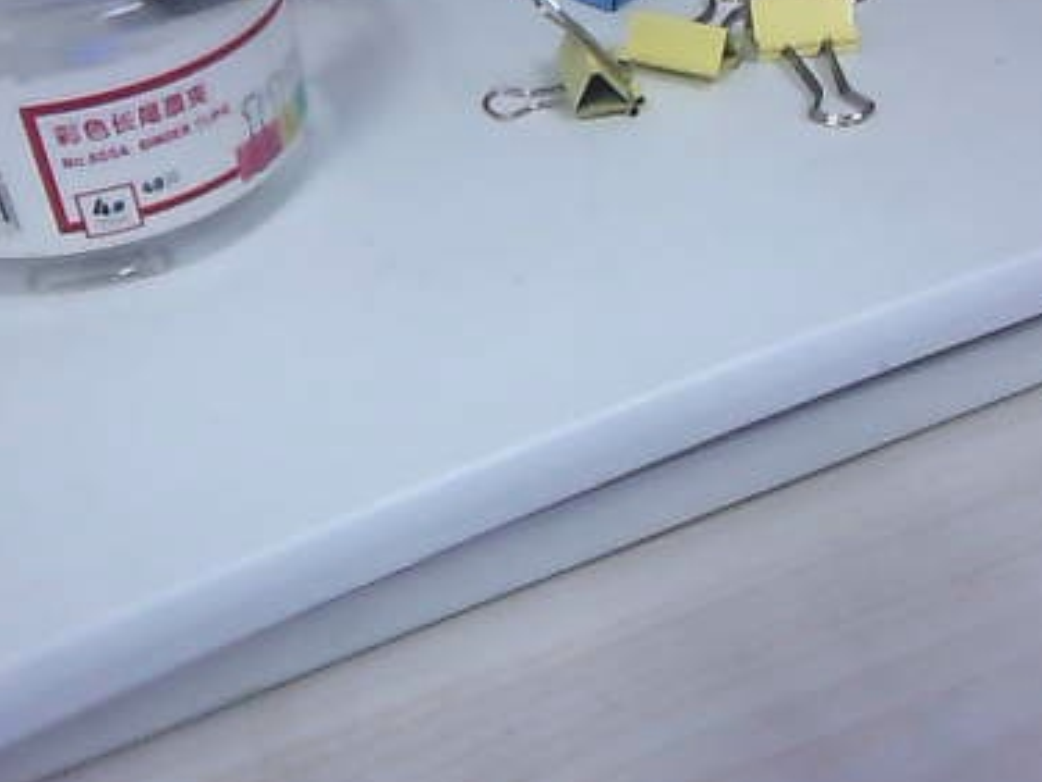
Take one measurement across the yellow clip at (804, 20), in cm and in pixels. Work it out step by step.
Physical size: about 2.5 cm
Endpoints: (752, 24), (851, 17)
Size in pixels = sqrt((851 - 752)^2 + (24 - 17)^2) = 99 px
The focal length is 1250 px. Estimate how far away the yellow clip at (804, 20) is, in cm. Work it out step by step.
Depth = focal length * physical size / size in pixels = 1250 * 2.5 / 99 = 31.6 cm
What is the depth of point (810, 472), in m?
0.277
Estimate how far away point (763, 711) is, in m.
0.240
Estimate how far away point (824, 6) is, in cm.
31.6
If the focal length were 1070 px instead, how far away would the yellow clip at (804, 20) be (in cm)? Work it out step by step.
Depth = focal length * physical size / size in pixels = 1070 * 2.5 / 99 = 27.0 cm
